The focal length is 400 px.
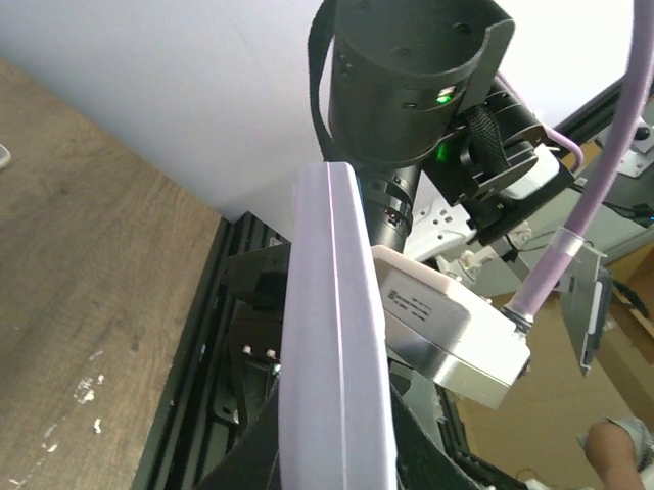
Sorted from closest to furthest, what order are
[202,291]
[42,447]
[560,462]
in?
[42,447], [202,291], [560,462]

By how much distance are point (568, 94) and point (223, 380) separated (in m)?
0.67

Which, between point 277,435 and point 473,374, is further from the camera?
point 473,374

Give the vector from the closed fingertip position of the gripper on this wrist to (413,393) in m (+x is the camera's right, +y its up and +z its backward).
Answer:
(0.163, -0.253, -0.698)

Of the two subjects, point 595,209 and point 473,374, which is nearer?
point 473,374

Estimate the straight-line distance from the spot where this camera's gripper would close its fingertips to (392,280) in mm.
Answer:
51

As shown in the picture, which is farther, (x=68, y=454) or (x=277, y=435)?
(x=68, y=454)

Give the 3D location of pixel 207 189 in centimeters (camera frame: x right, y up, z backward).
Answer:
(-22.1, 10.6, -71.7)

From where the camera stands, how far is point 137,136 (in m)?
0.65

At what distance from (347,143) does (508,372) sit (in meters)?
0.11

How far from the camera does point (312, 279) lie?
2.83 inches

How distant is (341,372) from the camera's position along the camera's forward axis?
2.39 inches

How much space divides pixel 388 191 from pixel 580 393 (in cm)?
303.6

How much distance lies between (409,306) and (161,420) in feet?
1.21

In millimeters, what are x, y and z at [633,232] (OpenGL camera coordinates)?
(2439, 132, -3196)

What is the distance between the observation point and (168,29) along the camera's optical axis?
57.1 cm

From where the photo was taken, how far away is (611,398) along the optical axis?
98.11 inches

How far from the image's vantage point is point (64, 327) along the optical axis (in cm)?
37.9

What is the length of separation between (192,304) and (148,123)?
0.33m

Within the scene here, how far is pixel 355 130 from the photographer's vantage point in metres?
0.17

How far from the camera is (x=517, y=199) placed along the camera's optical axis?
1.395ft

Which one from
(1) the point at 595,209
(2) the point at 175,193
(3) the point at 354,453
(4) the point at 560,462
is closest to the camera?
(3) the point at 354,453

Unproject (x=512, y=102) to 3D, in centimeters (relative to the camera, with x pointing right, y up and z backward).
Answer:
(10.4, 8.4, -22.9)

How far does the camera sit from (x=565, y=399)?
2602 mm

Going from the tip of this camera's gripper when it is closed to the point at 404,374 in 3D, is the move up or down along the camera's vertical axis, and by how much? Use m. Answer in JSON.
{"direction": "down", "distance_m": 0.026}

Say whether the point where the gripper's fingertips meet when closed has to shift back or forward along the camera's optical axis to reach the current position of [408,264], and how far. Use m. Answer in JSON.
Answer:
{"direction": "forward", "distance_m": 0.038}

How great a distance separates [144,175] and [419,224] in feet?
1.38
